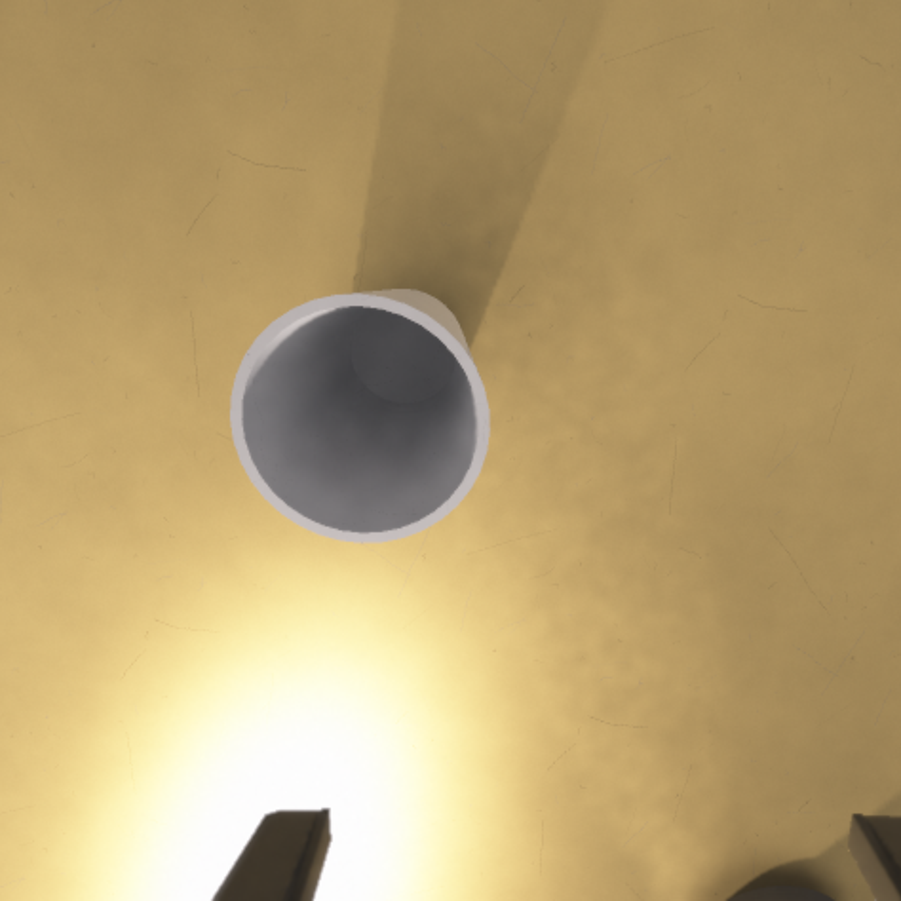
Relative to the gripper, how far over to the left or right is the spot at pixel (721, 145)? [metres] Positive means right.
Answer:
+0.066
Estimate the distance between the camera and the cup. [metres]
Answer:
0.285
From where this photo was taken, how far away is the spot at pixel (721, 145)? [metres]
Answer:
0.286
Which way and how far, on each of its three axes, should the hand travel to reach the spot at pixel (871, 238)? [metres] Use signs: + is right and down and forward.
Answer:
(+0.126, -0.067, +0.228)
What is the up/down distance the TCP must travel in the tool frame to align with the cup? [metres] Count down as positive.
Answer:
-0.005
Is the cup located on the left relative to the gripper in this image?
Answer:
yes
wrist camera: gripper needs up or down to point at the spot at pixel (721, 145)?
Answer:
up
